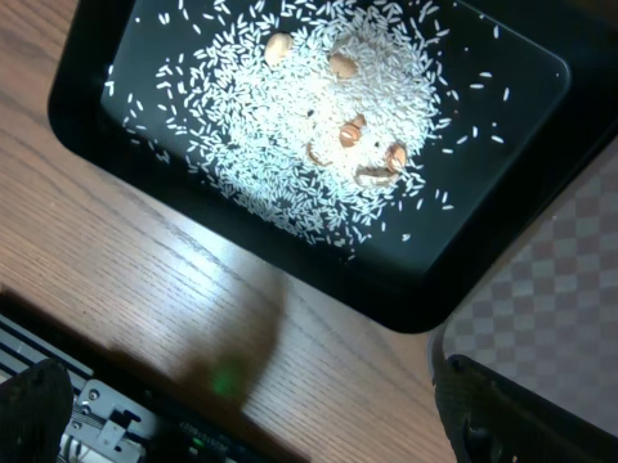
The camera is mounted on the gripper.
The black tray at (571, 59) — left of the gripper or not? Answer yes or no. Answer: no
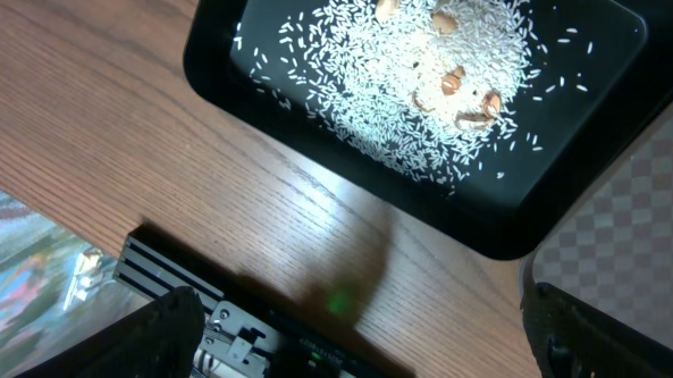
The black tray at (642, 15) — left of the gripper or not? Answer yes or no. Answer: no
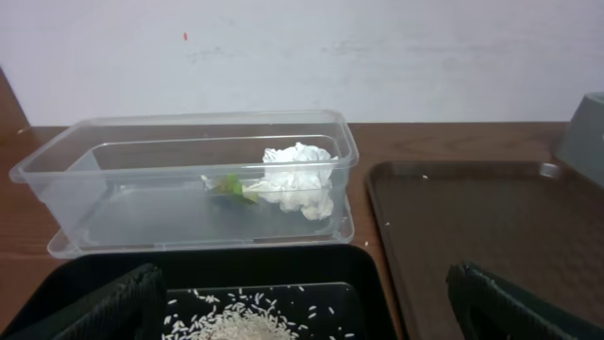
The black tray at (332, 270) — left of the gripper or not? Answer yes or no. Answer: no
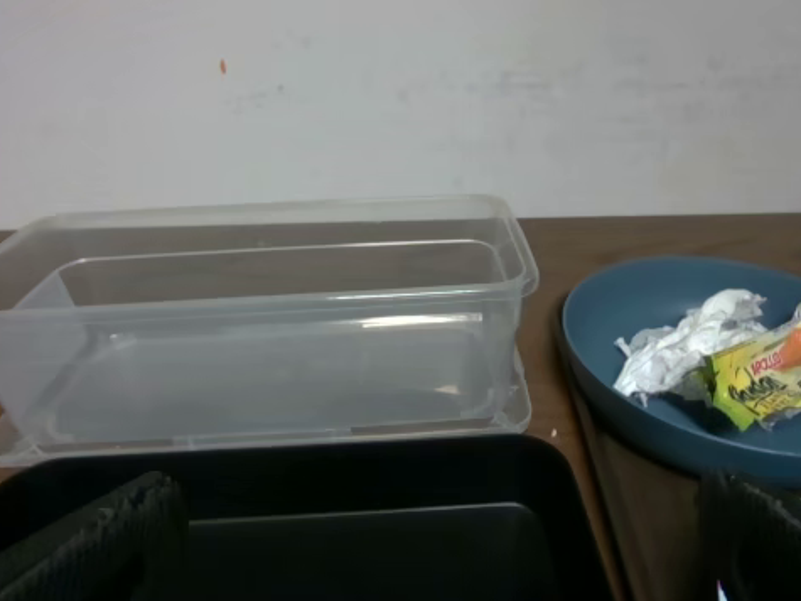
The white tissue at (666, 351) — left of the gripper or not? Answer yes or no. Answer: no
